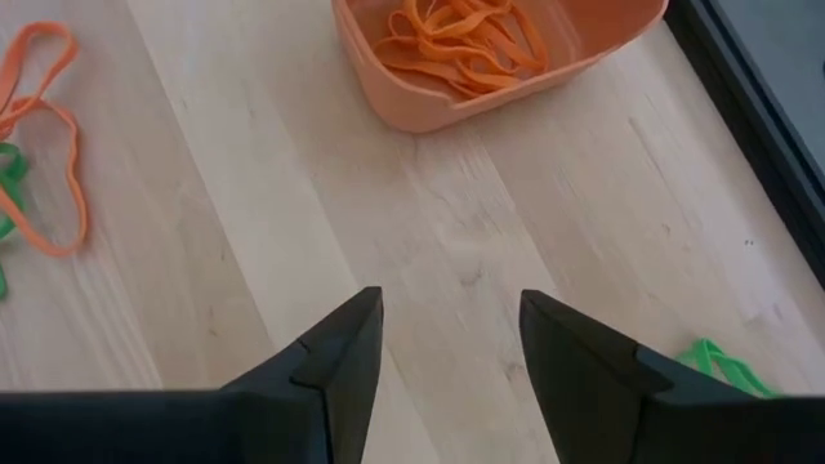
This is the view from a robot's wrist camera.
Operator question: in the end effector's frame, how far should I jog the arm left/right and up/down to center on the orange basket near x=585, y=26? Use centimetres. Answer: In the end effector's frame, pointing the fingers straight at the orange basket near x=585, y=26 calls for a shift of 8.9 centimetres right and 8.3 centimetres up.
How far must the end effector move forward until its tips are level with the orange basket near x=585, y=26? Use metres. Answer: The remaining forward travel before the fingers are even with the orange basket near x=585, y=26 is 0.173 metres.
